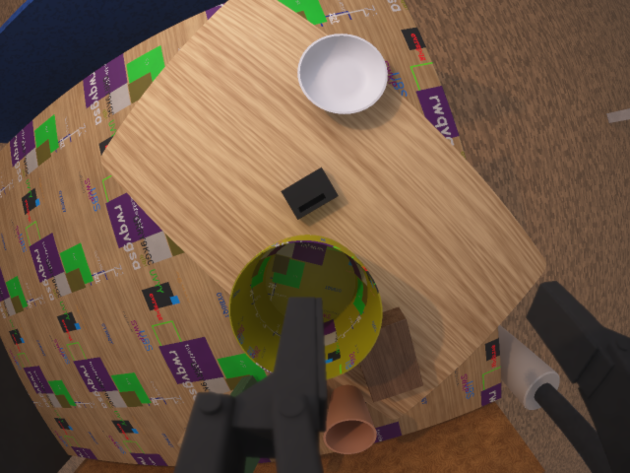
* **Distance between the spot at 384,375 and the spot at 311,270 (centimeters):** 18
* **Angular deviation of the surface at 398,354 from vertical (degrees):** 90
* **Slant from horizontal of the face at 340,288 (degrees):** 0
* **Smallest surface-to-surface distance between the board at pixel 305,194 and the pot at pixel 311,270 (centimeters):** 2
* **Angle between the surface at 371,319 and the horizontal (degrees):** 87
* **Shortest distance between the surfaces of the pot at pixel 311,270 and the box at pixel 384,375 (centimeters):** 1
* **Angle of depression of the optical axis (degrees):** 82
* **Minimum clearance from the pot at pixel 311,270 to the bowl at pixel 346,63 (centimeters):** 15
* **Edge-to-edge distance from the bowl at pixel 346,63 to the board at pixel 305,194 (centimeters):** 7
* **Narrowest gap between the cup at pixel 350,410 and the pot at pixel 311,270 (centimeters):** 9
